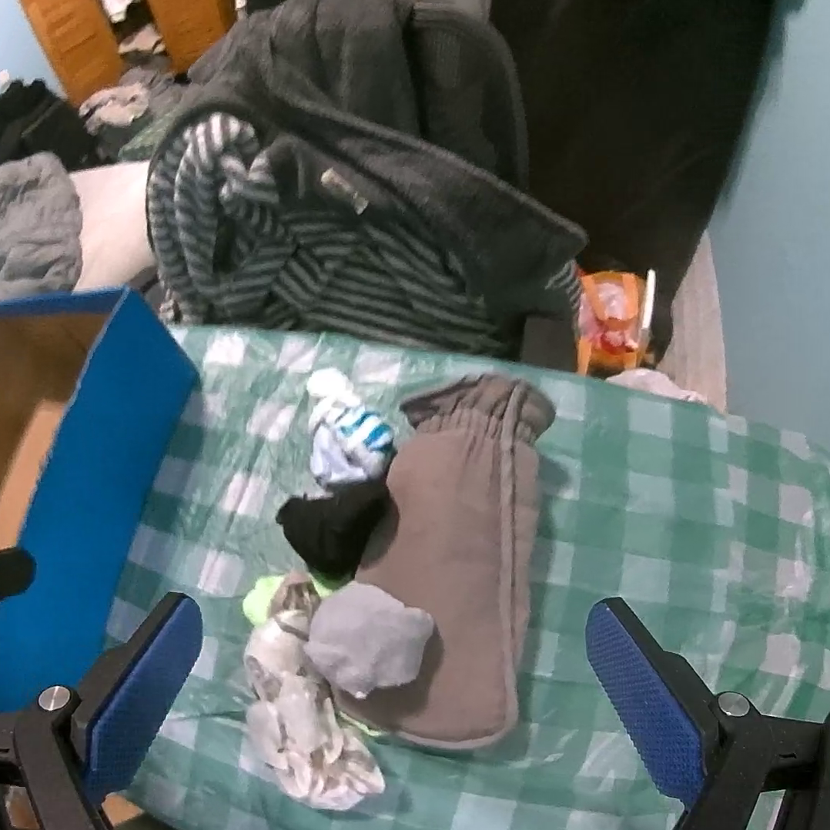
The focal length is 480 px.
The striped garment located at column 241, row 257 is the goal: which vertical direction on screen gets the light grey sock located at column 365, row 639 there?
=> up
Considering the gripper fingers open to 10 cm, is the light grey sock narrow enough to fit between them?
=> Yep
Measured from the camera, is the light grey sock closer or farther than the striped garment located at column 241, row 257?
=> closer
